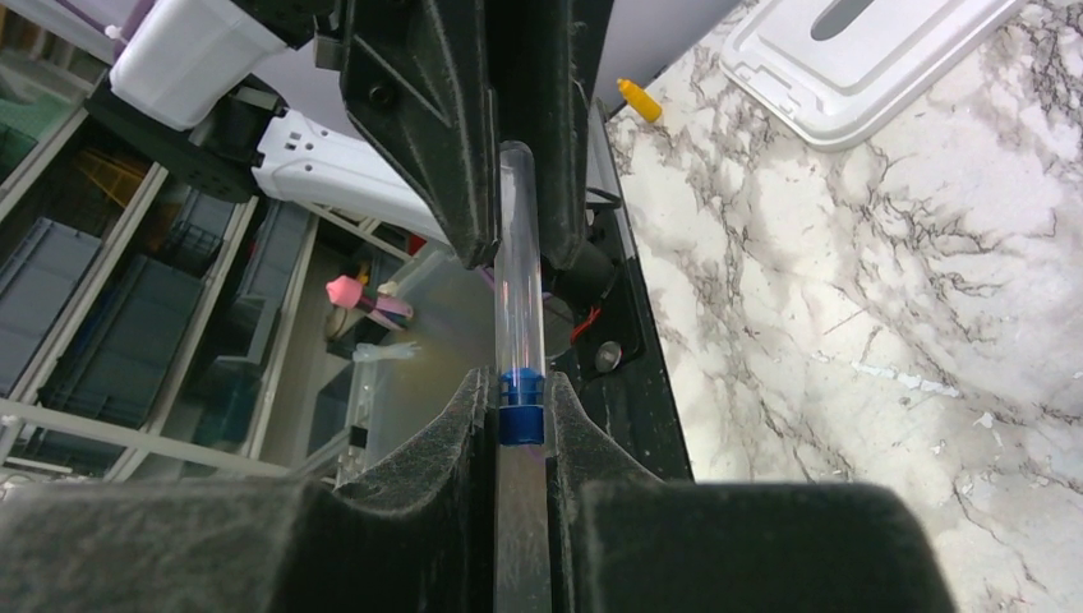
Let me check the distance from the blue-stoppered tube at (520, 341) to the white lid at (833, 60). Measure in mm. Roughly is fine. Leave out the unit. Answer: 427
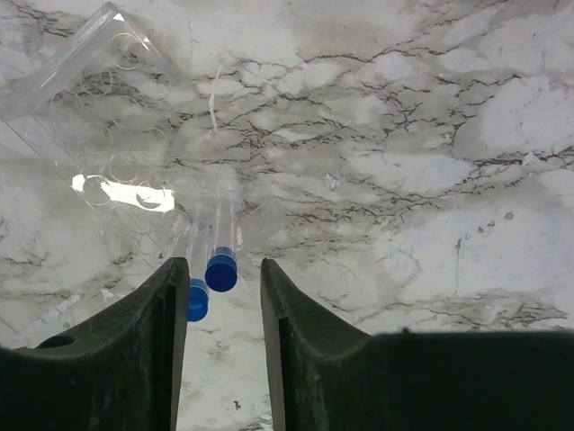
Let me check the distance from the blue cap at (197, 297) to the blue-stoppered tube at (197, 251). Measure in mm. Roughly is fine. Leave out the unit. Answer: 87
